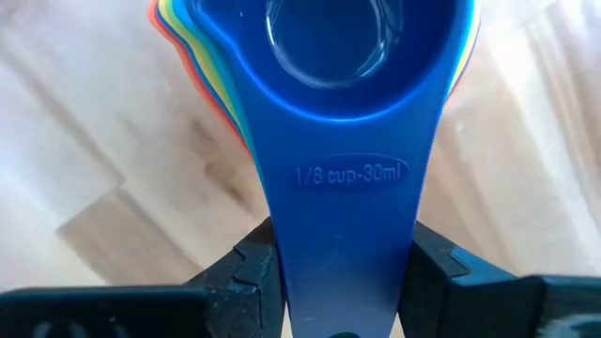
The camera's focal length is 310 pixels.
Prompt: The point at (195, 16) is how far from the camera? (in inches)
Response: I'd say 2.4 inches.

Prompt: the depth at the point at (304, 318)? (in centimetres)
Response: Looks like 9.0 centimetres.

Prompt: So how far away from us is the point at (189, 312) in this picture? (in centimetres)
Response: I'd say 3.5 centimetres.

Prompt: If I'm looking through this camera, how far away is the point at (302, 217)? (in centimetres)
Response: The camera is 7.5 centimetres from the point at (302, 217).

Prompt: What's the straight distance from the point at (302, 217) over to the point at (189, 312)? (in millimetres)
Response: Roughly 42 millimetres.

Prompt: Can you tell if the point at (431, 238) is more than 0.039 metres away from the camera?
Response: yes

